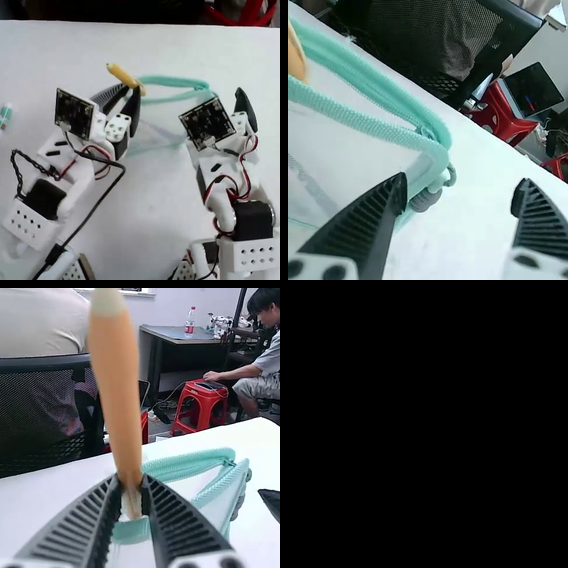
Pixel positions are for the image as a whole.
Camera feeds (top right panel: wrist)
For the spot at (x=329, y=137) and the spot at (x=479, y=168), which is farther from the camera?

the spot at (x=479, y=168)

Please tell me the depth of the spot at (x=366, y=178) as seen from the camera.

33.7 cm

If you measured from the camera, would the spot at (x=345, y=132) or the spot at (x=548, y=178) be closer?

the spot at (x=345, y=132)

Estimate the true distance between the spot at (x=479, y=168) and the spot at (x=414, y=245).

18.8 cm

